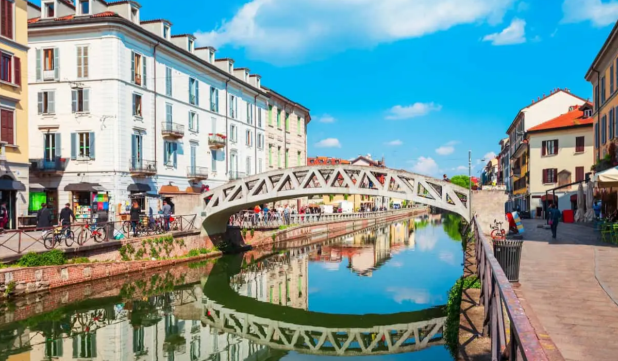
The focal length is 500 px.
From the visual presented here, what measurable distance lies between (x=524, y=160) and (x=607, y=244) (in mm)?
33338

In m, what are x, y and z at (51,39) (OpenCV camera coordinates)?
(-14.34, -7.87, 28.17)

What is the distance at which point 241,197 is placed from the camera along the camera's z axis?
25.3m

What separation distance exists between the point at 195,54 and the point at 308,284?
2313cm

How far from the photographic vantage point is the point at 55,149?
28099 mm

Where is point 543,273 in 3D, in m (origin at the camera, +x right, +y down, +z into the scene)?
(4.93, 1.96, 10.43)

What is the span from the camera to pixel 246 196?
2468 cm

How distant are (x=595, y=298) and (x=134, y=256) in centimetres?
1733

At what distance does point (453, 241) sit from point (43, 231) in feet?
96.8

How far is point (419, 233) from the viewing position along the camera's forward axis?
4762cm

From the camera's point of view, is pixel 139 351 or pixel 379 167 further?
pixel 379 167

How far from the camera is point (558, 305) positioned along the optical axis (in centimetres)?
770

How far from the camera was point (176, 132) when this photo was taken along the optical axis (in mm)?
31982

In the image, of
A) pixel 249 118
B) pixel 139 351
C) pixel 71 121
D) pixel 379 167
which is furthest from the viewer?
pixel 249 118

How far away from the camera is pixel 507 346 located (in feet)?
13.4

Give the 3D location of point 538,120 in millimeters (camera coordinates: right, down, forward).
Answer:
(22880, -5966, 49370)

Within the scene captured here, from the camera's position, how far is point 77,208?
2739 centimetres

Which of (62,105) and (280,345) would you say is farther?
(62,105)

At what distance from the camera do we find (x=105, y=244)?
19108mm

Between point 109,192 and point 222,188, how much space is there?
21.2ft

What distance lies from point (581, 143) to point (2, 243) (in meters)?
37.7

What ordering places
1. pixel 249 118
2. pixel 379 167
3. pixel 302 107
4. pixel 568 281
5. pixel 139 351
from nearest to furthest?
1. pixel 568 281
2. pixel 139 351
3. pixel 379 167
4. pixel 249 118
5. pixel 302 107
